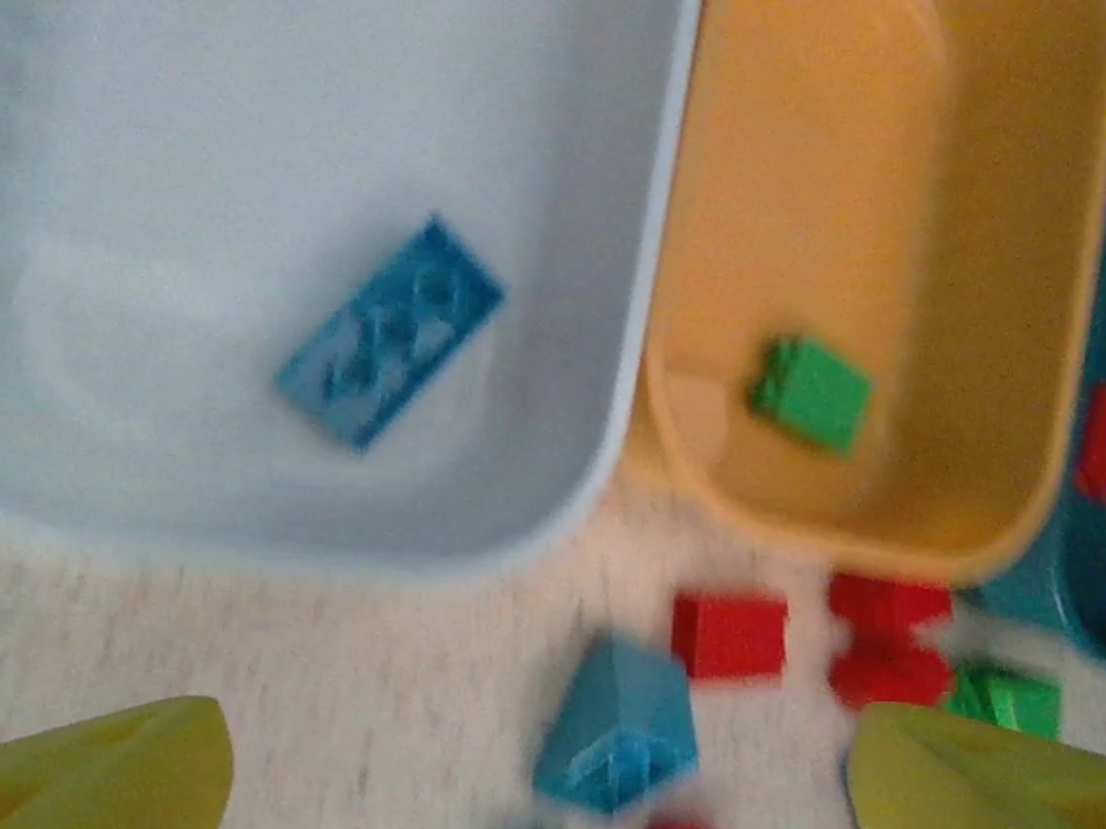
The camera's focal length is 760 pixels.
If the blue brick at <383, 346> were turned to face the small green lego at <809, 391>, would it be facing to the left or right in the photo? Return JSON. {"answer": "right"}
If the small green lego at <809, 391>'s image x-coordinate (increasing rightward) were mistakenly reported using the blue brick at <383, 346>'s, would the value be too small or too large? Return JSON. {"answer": "too small"}
